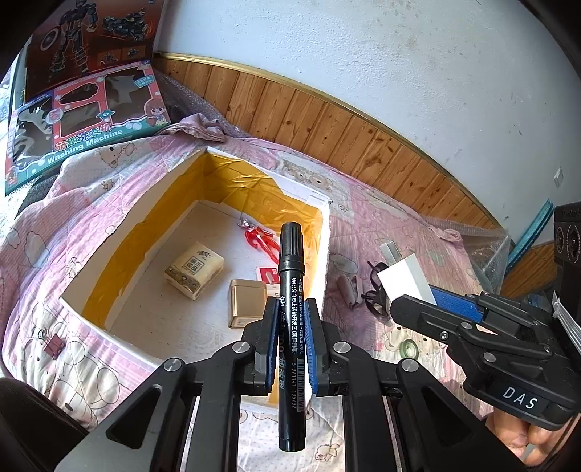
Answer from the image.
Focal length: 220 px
From the camera's viewpoint, the closer of the black marker at 291,291 and the white cardboard box at 327,232 is the black marker.
From the viewpoint of this photo, the spot at pixel 336,186 is 66.2 centimeters away.
The picture puts the tissue pack at 194,269 at a depth of 28.2 centimeters.
Weighing the gold tin at 247,303 against the green tape roll at 409,350 for camera distance, the nearer is the gold tin.
As the crow flies, the black marker at 291,291 to the green tape roll at 409,350 is 37.8 centimeters.
Taking depth into account, the gold tin at 247,303 and the tissue pack at 194,269 are 8.8 centimeters apart.
